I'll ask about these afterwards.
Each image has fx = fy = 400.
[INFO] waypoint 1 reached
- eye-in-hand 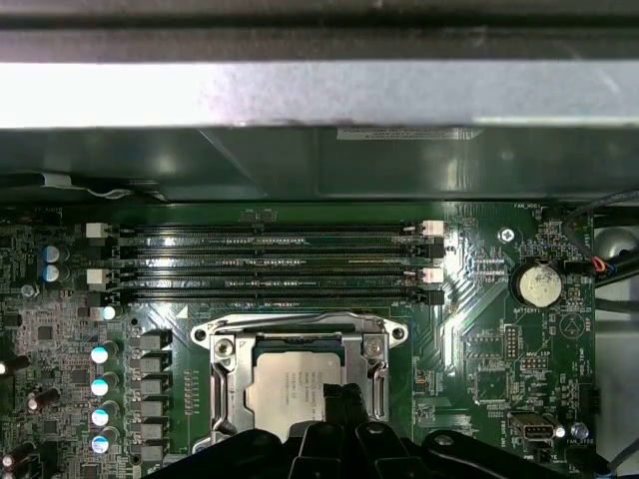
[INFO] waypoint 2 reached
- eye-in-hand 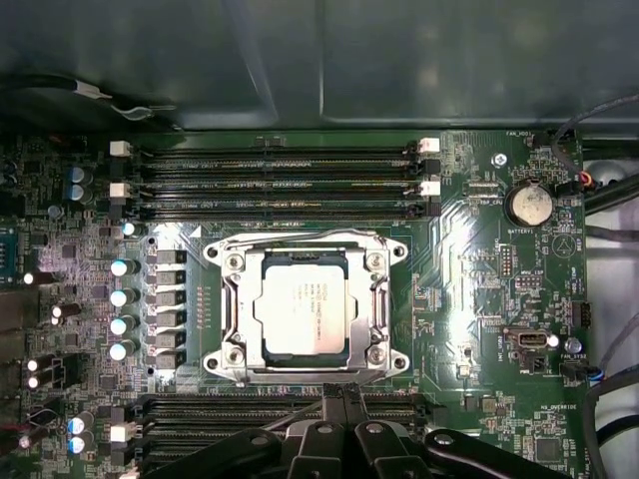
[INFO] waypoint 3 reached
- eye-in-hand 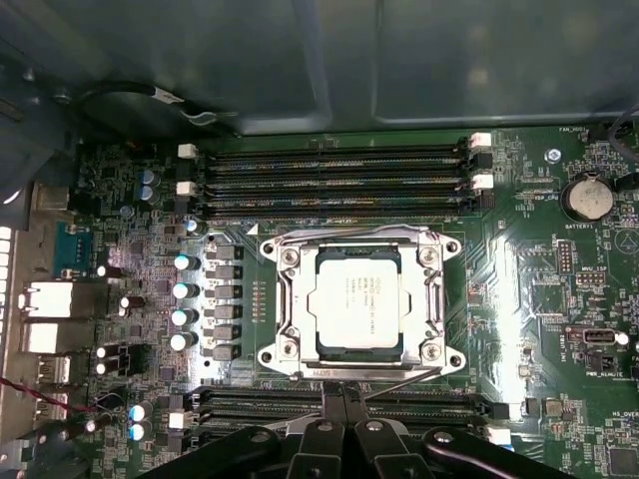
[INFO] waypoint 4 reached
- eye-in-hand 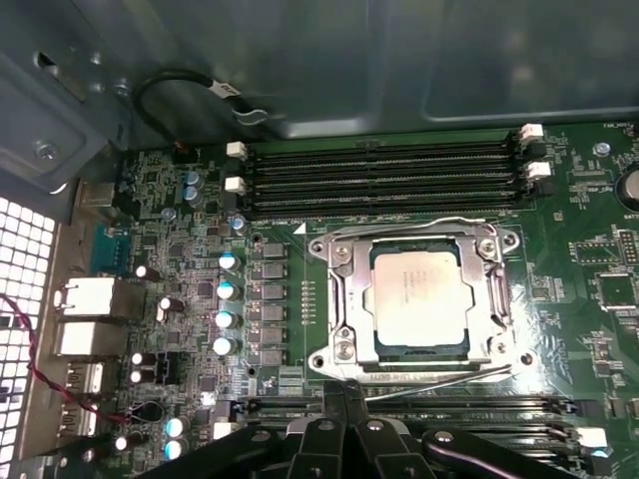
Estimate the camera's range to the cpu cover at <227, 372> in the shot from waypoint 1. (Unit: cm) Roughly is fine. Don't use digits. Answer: Eighteen centimetres
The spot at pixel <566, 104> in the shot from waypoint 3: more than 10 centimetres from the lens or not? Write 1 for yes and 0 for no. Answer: 1
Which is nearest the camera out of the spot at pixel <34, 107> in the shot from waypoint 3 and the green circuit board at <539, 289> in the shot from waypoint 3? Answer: The spot at pixel <34, 107> in the shot from waypoint 3
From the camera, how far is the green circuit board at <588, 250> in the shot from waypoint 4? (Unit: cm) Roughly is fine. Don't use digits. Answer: Nineteen centimetres
